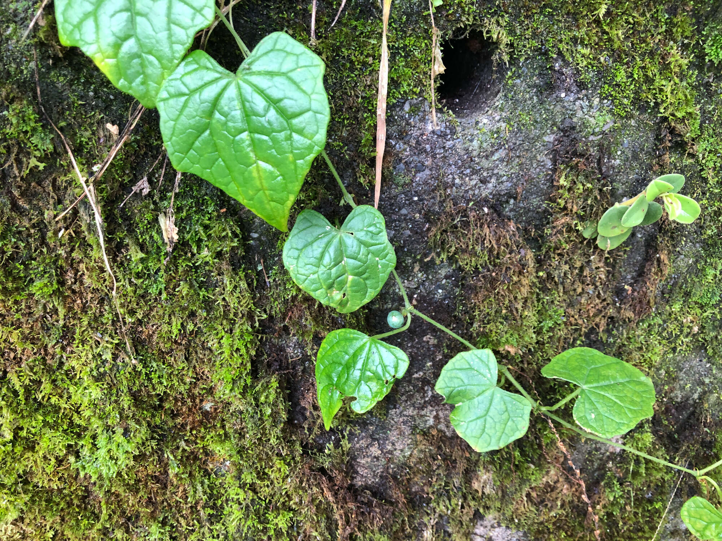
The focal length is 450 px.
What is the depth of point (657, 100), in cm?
23.9
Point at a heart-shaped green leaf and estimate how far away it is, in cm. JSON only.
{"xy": [248, 122], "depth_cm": 17.9}
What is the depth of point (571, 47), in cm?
22.9
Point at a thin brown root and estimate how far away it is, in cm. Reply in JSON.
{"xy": [91, 200], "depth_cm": 21.4}
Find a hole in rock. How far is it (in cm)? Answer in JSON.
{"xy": [467, 71], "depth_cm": 25.5}
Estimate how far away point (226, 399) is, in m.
0.254
